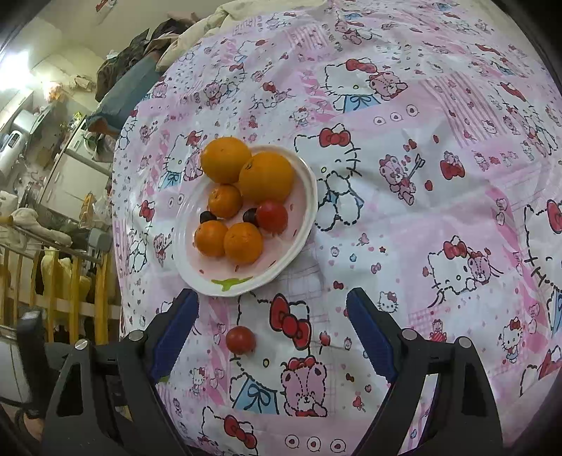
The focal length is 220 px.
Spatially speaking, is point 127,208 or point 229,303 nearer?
point 229,303

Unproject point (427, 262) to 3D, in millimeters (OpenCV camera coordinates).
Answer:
(133, 25, 150)

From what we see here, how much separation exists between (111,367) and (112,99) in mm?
656

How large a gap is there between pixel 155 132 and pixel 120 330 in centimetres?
43.8

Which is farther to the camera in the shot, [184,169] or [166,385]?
[184,169]

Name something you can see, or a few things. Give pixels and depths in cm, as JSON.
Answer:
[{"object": "cloth", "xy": [404, 210], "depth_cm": 17.6}, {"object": "plate", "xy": [309, 196], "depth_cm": 21.4}]

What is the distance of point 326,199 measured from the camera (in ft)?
0.70

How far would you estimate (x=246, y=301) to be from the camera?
0.740ft

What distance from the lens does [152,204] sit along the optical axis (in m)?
0.34

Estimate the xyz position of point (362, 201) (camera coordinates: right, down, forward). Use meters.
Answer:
(0.086, -0.031, 0.193)

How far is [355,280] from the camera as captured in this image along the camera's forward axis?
17.1cm

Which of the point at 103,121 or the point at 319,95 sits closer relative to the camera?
the point at 319,95

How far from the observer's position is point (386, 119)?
0.648ft

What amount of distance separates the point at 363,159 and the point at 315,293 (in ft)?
0.46

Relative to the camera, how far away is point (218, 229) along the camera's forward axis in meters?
0.24

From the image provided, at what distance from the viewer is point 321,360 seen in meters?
0.16

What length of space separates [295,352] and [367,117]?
267 mm

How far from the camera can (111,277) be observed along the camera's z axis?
3.955ft
